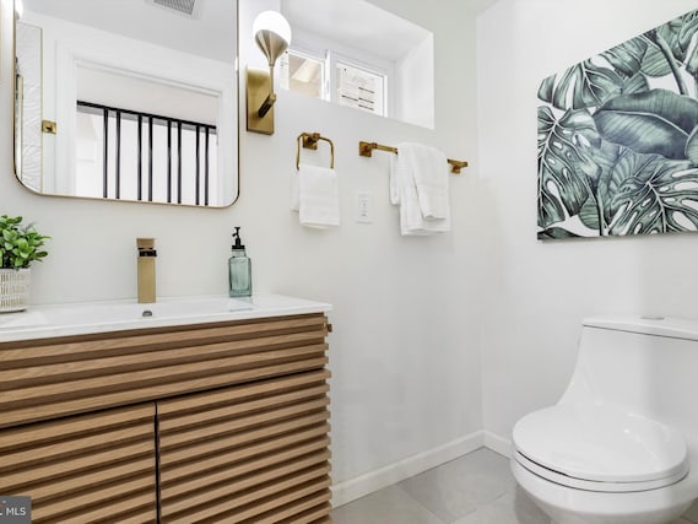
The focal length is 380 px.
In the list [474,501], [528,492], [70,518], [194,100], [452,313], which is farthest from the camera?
[452,313]

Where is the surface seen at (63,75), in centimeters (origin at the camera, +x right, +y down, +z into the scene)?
(-84, -55, 108)

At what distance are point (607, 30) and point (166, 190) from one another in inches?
71.8

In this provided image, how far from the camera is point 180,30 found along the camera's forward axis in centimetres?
126

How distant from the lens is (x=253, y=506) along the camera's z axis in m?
0.97

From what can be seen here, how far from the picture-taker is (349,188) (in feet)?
5.32

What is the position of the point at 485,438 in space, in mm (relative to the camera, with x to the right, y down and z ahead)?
(730, 950, 2045)

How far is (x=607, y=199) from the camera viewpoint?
5.01 feet

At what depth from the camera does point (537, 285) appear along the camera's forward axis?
1.80 metres

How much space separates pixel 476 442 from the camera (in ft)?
6.63

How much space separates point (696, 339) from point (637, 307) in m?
0.29

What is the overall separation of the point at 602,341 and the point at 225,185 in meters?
1.49

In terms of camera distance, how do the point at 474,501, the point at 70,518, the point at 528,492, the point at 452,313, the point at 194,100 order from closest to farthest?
1. the point at 70,518
2. the point at 528,492
3. the point at 194,100
4. the point at 474,501
5. the point at 452,313

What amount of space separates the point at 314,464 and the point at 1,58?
4.68 ft

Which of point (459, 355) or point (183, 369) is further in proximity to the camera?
point (459, 355)

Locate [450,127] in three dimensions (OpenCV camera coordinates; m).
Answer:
(0.53, -0.70, 1.97)

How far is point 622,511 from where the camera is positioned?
0.92 metres

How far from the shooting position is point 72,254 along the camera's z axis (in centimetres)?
108

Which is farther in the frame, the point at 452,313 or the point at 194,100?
the point at 452,313

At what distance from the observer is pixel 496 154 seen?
198cm

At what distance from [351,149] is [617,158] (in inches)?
41.3

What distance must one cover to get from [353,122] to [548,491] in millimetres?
1455

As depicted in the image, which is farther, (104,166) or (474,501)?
(474,501)
